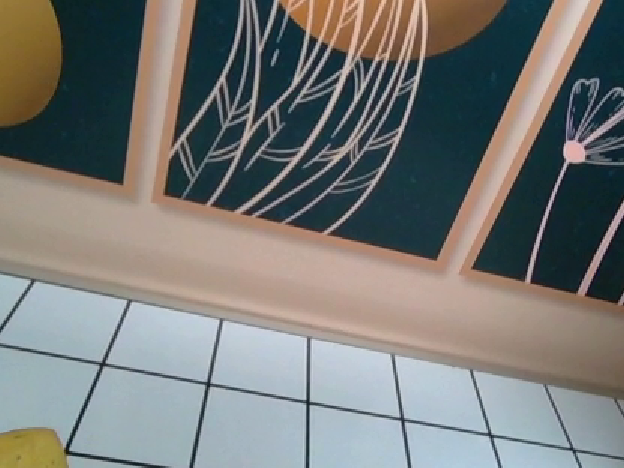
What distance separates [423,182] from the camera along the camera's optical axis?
620mm

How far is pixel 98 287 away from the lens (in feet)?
2.144

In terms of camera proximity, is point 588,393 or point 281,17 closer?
point 281,17

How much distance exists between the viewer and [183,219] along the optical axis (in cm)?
64.6

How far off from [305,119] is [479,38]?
18.1cm

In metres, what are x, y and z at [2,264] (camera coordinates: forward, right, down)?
(0.647, -0.329, 0.033)

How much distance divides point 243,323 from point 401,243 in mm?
197

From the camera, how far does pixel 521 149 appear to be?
1.966ft

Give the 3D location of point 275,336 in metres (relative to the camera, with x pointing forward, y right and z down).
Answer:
(0.660, -0.040, 0.114)

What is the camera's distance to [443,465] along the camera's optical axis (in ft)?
1.850

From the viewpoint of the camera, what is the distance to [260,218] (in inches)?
25.36

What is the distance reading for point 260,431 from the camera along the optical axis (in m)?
0.545

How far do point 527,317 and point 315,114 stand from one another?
1.188 ft

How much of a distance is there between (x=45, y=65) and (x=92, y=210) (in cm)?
15.4

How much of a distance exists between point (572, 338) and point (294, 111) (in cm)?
45.0

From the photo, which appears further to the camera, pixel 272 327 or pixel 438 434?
pixel 272 327

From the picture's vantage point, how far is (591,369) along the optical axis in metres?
0.754

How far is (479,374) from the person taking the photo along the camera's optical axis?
0.696 m

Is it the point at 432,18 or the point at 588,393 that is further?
the point at 588,393

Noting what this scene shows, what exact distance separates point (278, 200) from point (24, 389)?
294 mm

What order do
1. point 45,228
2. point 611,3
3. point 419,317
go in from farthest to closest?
point 419,317 > point 45,228 > point 611,3

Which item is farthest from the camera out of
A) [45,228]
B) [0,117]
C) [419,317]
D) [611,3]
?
[419,317]

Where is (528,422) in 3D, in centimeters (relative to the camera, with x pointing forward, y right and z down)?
(64.6, 24.3, 21.1)
